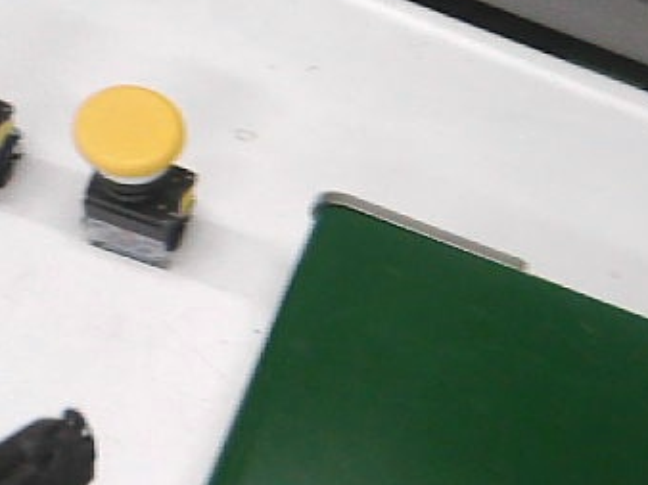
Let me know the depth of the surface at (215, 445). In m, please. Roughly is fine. 0.37 metres.
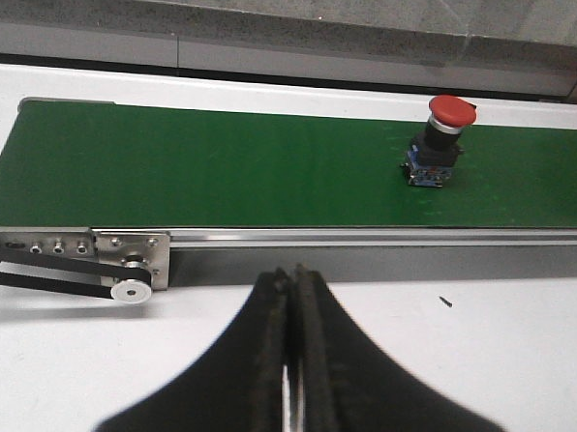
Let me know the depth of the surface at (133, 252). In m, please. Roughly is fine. 0.34 metres.
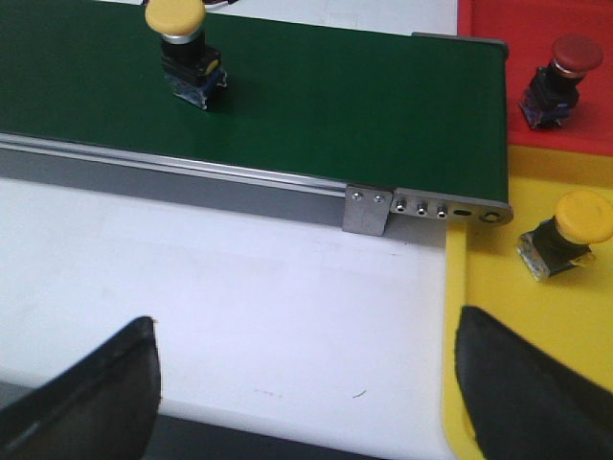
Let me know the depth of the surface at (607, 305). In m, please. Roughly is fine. 0.36 metres.
